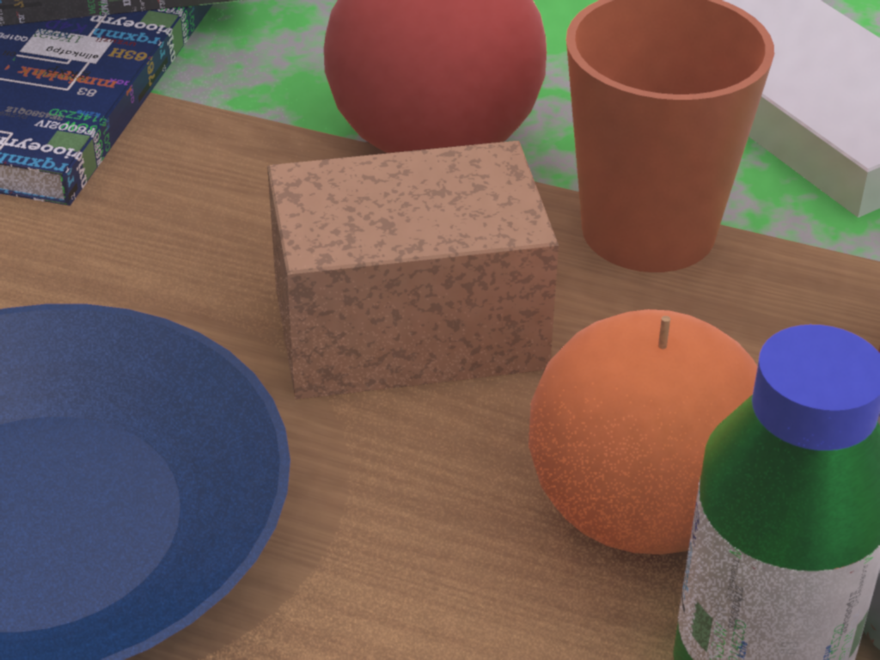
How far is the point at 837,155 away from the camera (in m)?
0.63

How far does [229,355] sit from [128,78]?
179 millimetres

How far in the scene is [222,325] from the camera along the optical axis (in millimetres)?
582

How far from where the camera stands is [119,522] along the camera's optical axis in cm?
50.9

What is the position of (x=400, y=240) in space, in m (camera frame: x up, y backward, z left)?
(0.028, -0.532, 0.012)

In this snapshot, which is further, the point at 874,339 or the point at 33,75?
the point at 33,75

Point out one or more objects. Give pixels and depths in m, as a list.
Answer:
- cup (657,141): 0.560 m

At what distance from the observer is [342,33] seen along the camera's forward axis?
0.62 meters

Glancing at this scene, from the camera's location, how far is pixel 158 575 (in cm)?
49.1

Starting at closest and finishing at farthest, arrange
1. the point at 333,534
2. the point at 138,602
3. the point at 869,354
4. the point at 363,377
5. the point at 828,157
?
1. the point at 869,354
2. the point at 138,602
3. the point at 333,534
4. the point at 363,377
5. the point at 828,157

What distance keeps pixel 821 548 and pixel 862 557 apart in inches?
0.56

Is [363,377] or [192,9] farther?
[192,9]

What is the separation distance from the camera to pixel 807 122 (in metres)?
0.64

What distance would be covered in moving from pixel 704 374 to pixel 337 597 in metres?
0.12

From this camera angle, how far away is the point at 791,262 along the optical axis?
24.05 inches

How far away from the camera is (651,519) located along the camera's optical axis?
1.547 feet

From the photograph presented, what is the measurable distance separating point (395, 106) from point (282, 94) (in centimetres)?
9.6

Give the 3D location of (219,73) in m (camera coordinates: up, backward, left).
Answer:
(0.105, -0.703, 0.090)
